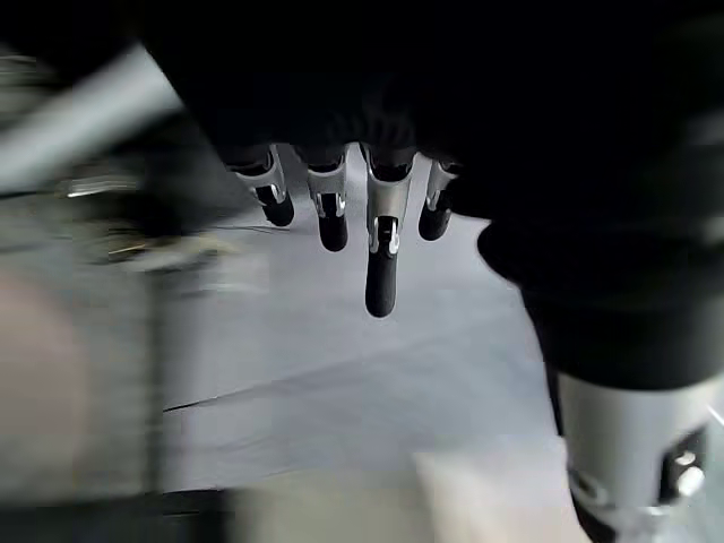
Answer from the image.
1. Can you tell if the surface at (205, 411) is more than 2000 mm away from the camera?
Nope
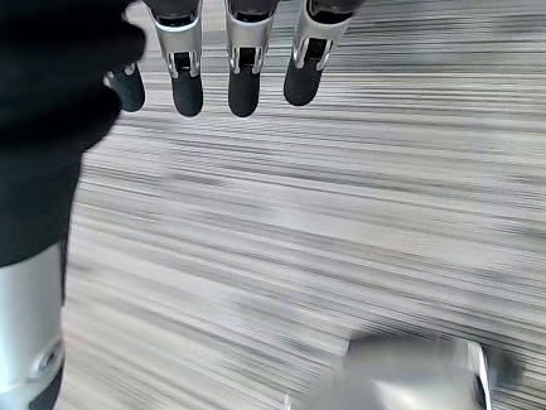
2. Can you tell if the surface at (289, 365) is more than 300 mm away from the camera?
Yep
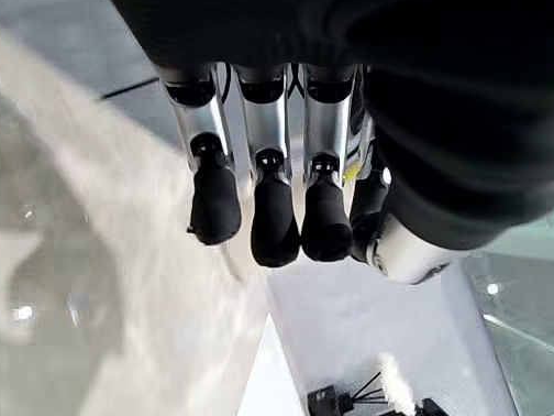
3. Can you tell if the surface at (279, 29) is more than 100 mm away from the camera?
Nope
